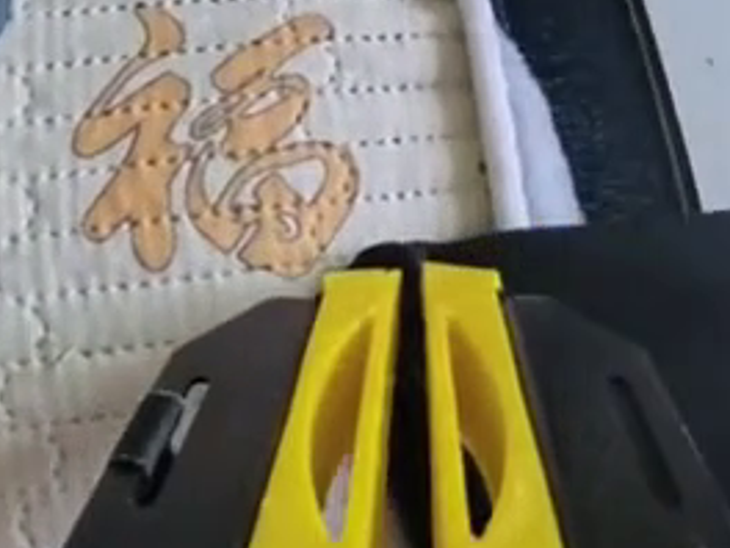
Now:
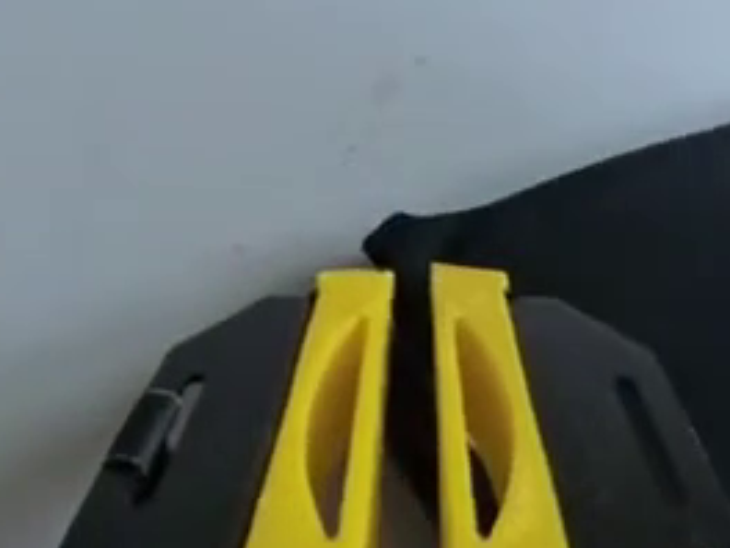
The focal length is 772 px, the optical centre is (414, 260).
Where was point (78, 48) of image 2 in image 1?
out of view
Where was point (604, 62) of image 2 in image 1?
out of view
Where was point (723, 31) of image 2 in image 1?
out of view
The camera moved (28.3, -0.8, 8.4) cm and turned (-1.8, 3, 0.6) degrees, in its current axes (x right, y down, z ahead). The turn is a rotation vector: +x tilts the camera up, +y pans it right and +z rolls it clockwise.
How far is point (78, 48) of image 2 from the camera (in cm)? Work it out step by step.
In image 1: out of view, so can't triangulate
Estimated depth: about 22.1 cm
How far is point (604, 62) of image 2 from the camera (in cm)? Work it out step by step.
In image 1: out of view, so can't triangulate
Estimated depth: about 29.3 cm
